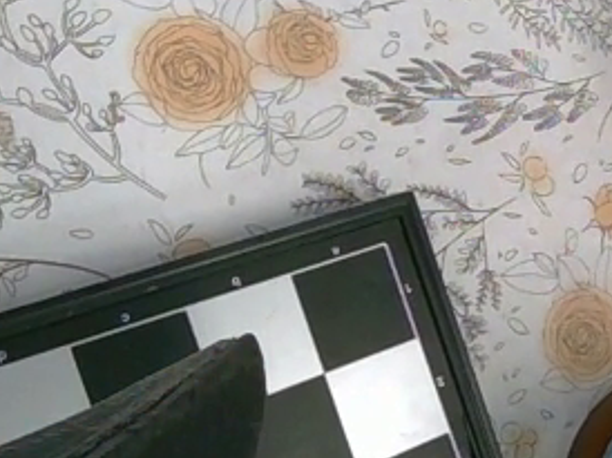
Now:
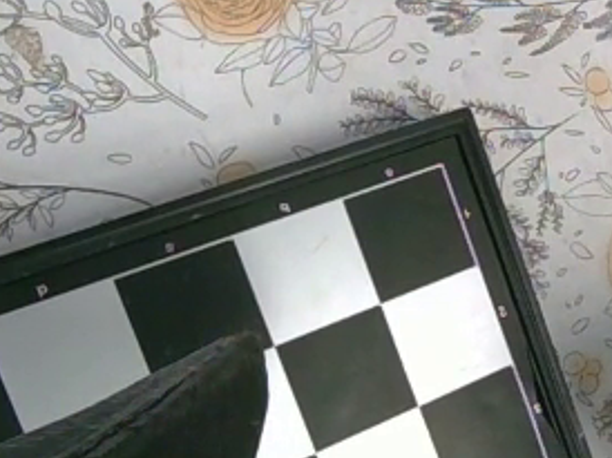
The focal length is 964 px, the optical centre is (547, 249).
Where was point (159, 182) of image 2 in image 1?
[118, 256]
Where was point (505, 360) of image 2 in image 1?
[442, 428]
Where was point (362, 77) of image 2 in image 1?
[314, 161]
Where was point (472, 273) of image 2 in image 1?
[412, 345]
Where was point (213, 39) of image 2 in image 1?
[174, 125]
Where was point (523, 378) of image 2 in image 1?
[459, 445]
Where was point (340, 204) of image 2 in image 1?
[288, 279]
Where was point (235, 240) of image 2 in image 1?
[188, 311]
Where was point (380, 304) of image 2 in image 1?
[324, 374]
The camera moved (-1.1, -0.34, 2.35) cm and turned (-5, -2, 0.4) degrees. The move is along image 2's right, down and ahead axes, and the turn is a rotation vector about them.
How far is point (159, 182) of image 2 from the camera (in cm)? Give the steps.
Same point in image 1: (118, 256)
Lens distortion: small
Without the rotation = (118, 256) rotated by (5, 2, -0.4) degrees = (156, 175)
Shift in y = 175 - 182 = -7 px, too small to triangulate
Depth ≈ 29.9 cm
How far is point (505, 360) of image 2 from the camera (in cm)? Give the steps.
Same point in image 1: (442, 428)
Lens distortion: small
Without the rotation = (442, 428) rotated by (5, 2, -0.4) degrees = (478, 342)
Shift in x = 478 - 505 = -27 px
Pixels from centre = 478 - 547 = -69 px
Depth = (focal length × move right - pixels from centre × move ahead) / shift = (964 × (-1.1) - (-69) × 2.35) / (-27) = (-1060.4 - (-162.15)) / (-27) = -898.25 / (-27) = 33.3 cm
